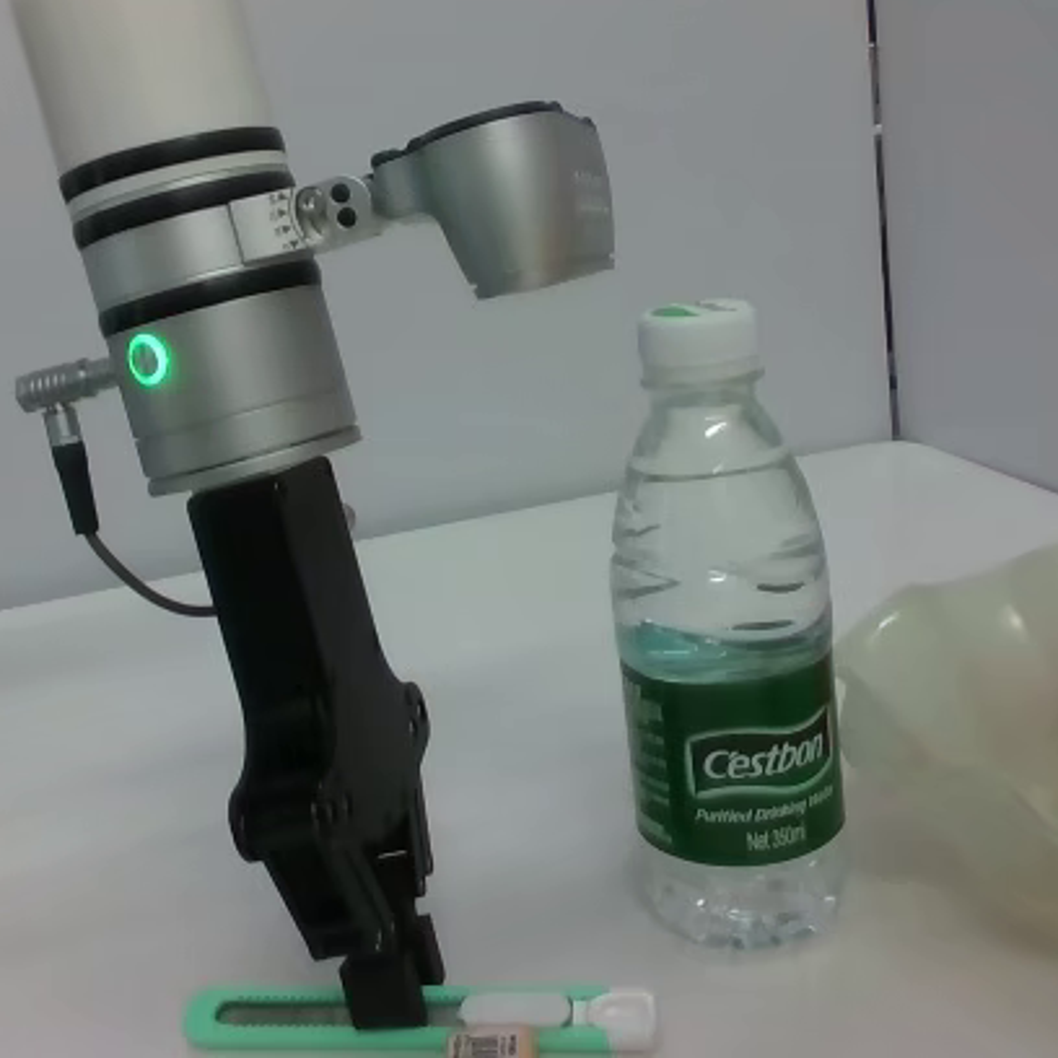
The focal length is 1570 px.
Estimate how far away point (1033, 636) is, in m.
0.540
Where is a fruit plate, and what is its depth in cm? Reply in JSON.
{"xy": [965, 727], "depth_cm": 51.9}
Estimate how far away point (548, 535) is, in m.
0.844
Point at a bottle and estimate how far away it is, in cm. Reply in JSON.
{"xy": [719, 551], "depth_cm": 41.8}
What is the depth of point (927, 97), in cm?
85.9
